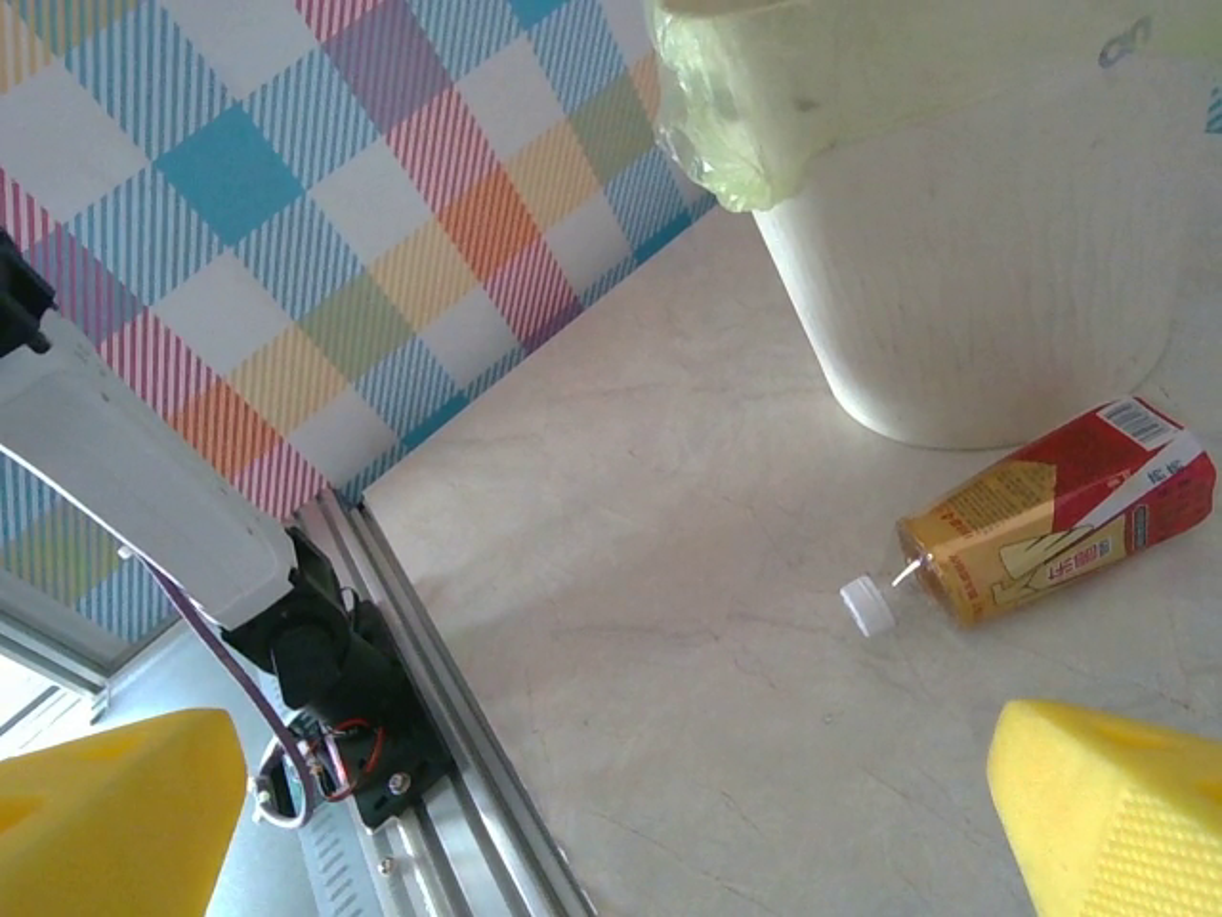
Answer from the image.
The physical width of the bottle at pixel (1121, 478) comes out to 6.9 centimetres.
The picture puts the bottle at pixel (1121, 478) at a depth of 35.5 centimetres.
